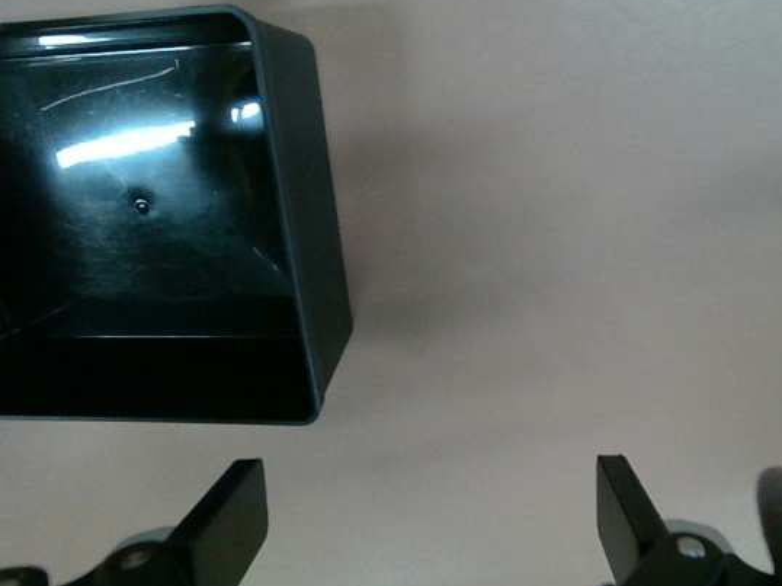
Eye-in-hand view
I'm trying to aim at the box at <313, 259> — tell me the sideways and up/down shift. I need it in cm.
Answer:
8.0 cm left; 4.1 cm up
